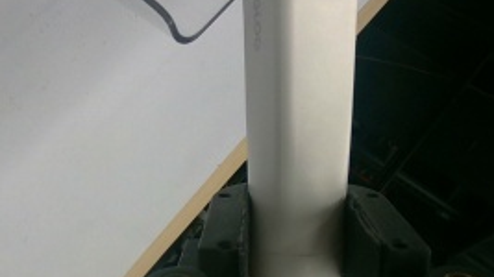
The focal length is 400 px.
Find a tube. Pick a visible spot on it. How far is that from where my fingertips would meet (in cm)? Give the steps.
Where the fingertips would meet: pixel (290, 218), depth: about 11.2 cm
Tube: pixel (298, 113), depth: about 8.0 cm
Ahead = object depth - fingertip depth = 8.0 - 11.2 = -3.2 cm
Right of the fingertips: about -0.1 cm
Down from the fingertips: about -2.3 cm
Distance = sqrt(ahead^2 + right^2 + down^2) = sqrt((-3.2)^2 + (-0.1)^2 + (-2.3)^2) = 3.9 cm
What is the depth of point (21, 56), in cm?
18.4
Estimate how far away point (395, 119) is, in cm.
151.8
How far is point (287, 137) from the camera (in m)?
0.08
